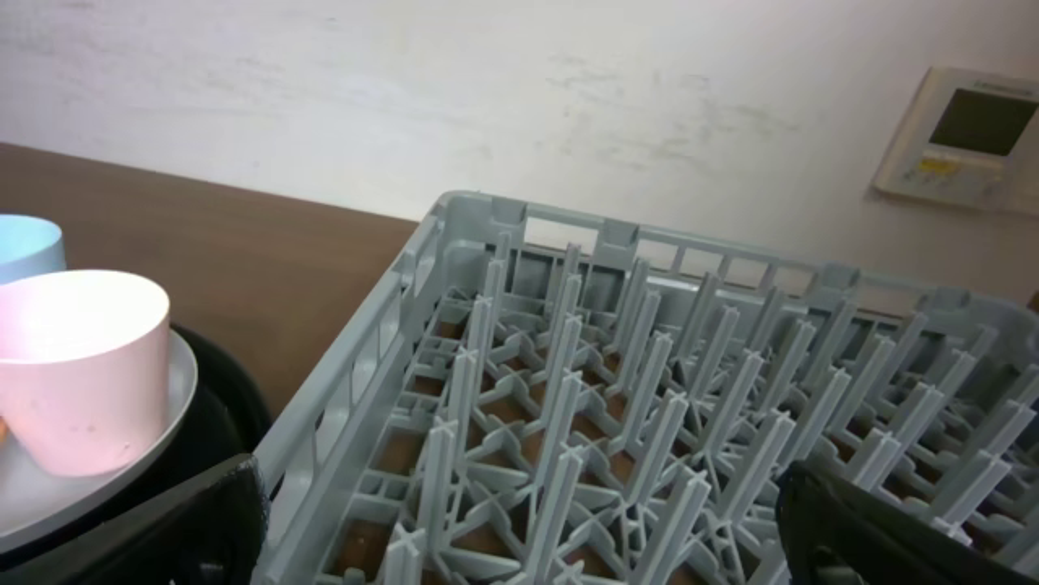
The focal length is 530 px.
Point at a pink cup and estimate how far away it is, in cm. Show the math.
Pixel: (85, 317)
Endpoints: (84, 270), (84, 475)
Size in the image = 475 - 270 = 205 px
Actual size ≈ 10.4 cm
Depth = focal length · actual size / size in the image = 530 · 10.4 / 205 = 26.9 cm
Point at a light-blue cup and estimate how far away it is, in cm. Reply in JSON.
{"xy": [30, 234], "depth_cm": 29.4}
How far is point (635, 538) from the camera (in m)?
0.272
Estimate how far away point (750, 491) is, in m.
0.286
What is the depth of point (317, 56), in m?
0.556
